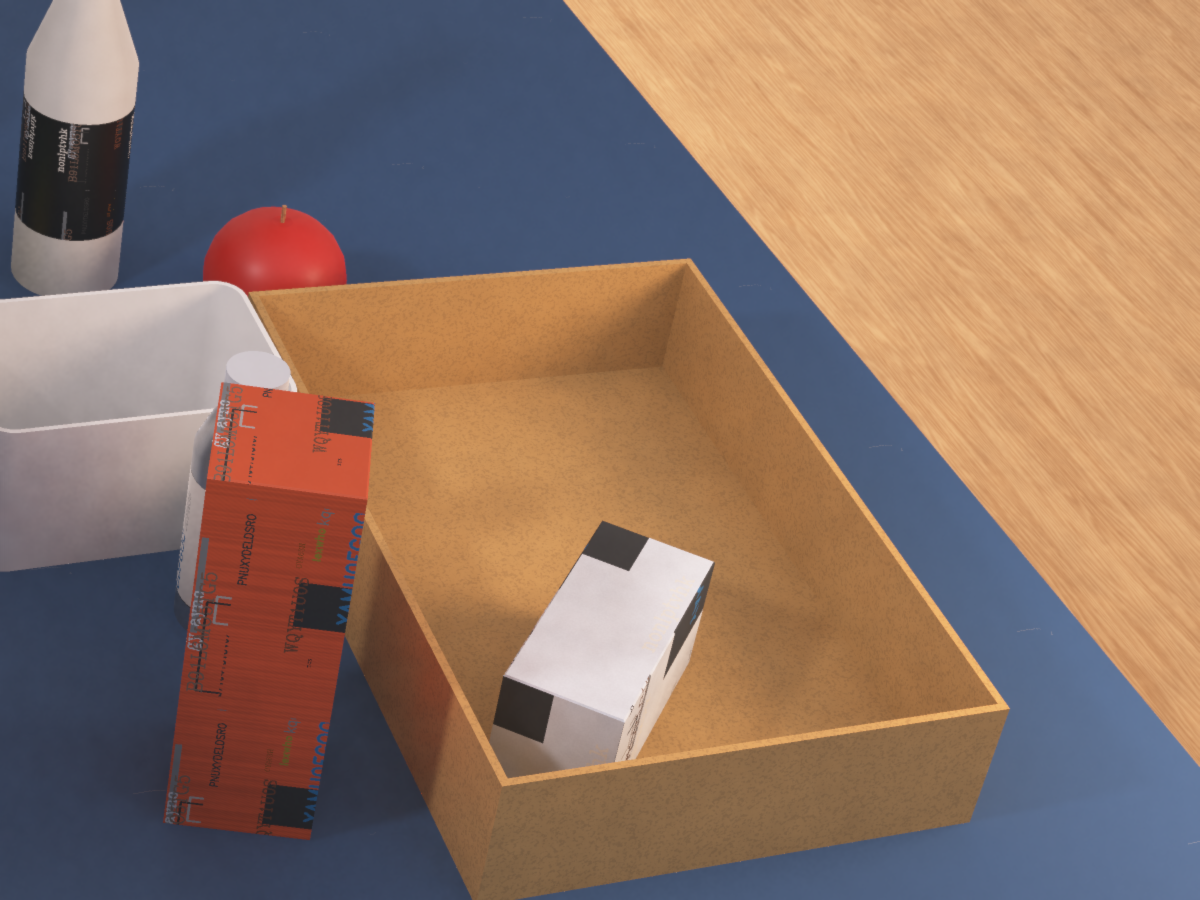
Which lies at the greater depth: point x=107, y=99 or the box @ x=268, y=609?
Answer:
point x=107, y=99
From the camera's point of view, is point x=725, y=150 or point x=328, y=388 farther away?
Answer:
point x=725, y=150
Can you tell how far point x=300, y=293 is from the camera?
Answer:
about 1.55 m
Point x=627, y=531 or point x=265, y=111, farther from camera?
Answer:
point x=265, y=111
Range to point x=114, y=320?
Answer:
about 1.51 m
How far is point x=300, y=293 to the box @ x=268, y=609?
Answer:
about 0.34 m
